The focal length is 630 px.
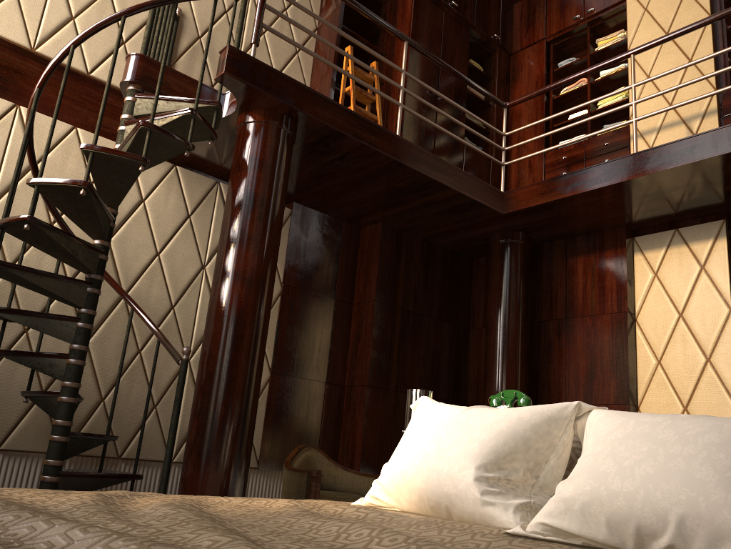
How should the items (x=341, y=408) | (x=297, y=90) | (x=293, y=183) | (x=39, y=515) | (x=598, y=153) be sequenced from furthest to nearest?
(x=598, y=153) > (x=341, y=408) > (x=293, y=183) > (x=297, y=90) > (x=39, y=515)

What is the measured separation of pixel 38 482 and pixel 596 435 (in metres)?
2.99

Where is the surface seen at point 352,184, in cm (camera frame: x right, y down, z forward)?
(-9, -59, 414)

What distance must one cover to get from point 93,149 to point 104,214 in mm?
351

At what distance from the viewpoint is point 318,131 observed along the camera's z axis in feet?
11.5

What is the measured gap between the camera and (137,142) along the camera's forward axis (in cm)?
290

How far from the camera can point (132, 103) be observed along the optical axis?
320cm

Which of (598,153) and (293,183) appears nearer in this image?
(293,183)

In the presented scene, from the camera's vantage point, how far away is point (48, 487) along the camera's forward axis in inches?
106

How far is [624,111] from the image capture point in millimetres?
5048

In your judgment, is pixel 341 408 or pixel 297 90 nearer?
pixel 297 90

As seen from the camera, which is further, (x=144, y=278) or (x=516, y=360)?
(x=516, y=360)

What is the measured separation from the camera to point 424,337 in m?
4.83

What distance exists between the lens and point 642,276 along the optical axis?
4.29 m

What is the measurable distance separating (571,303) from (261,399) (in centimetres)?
228

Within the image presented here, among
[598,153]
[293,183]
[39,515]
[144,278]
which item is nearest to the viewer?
[39,515]

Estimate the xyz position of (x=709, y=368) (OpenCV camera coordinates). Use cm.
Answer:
(208, 57, 383)

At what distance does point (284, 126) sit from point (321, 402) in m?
1.98

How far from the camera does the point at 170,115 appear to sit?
3028mm

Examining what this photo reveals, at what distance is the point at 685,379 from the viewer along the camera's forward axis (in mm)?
3911

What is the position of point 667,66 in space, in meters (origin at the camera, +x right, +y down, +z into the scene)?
(2.17, -1.49, 4.55)

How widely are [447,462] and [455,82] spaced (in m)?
4.42

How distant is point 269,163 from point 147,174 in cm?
99
